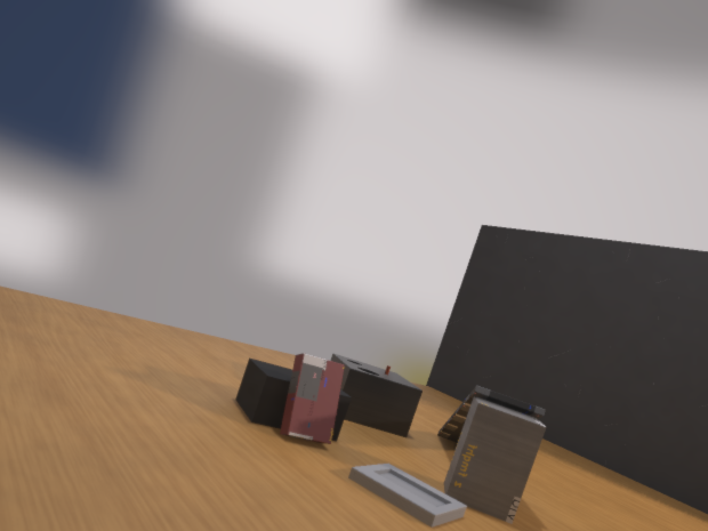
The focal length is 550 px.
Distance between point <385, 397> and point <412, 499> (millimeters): 232 mm
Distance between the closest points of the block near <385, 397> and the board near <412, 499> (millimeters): 152 mm
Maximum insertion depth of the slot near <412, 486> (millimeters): 3 mm
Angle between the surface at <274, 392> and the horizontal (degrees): 90°
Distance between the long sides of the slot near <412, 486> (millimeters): 28 mm
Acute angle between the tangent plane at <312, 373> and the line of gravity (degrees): 20°
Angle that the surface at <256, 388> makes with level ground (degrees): 89°
